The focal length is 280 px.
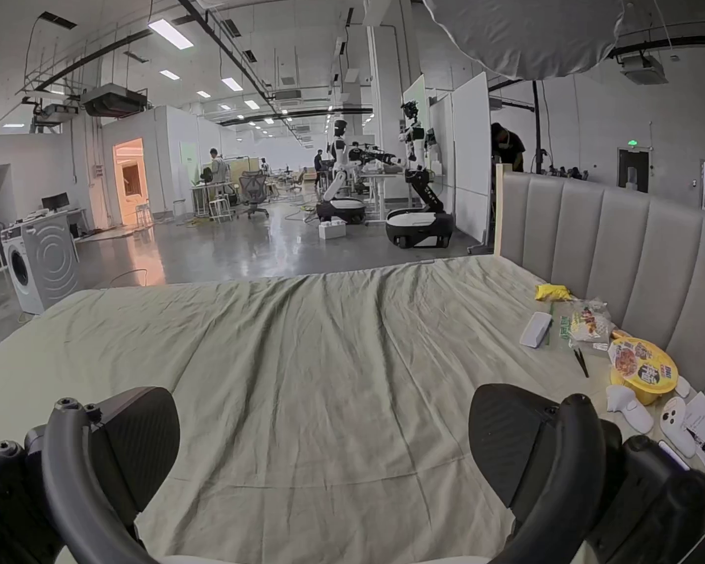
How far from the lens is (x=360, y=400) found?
0.465m

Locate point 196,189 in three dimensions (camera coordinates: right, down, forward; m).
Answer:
(-3.695, -2.161, 5.707)

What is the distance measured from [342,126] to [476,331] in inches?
150.45

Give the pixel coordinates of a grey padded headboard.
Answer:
(648, 248)

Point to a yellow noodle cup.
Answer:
(642,369)

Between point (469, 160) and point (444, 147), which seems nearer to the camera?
point (469, 160)

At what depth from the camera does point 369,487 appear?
1.026 feet

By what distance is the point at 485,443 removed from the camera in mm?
84

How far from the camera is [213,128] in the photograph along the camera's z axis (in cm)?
609.1

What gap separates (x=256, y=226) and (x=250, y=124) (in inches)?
137.52

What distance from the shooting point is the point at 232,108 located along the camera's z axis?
6072 millimetres

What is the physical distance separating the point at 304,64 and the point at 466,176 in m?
6.015

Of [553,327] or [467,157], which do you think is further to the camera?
[467,157]

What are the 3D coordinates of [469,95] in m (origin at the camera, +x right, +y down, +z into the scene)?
(1.305, -1.933, 2.385)

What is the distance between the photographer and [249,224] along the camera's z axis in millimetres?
4655

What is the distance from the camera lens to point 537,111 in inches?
42.14

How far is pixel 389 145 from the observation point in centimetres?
530.6

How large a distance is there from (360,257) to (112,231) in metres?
6.174

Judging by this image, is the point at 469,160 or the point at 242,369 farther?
the point at 469,160
